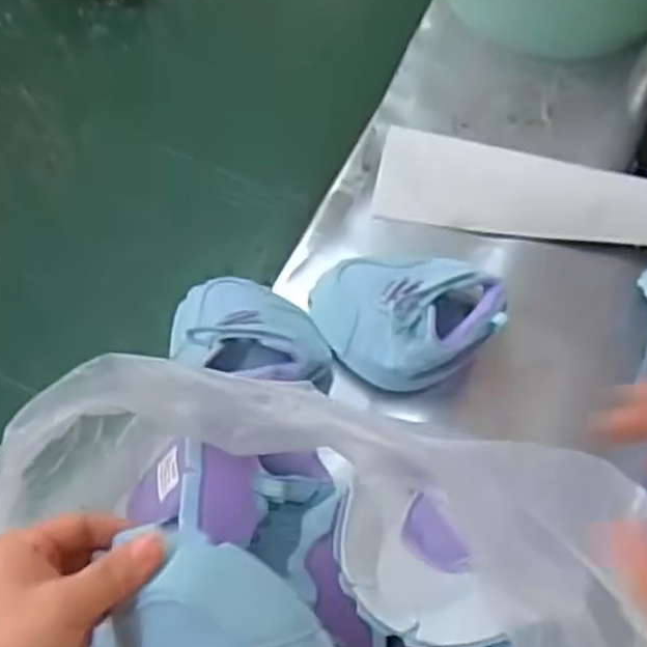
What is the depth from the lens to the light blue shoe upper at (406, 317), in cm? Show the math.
Edge pixels: (308, 312), (505, 312)
True size parallel to the image plane ~ 16.3 cm
Size in the image = 505 - 308 = 197 px
Focal length ~ 790 px
Distance = focal length * true size / size in the image = 790 * 16.3 / 197 = 65.4 cm
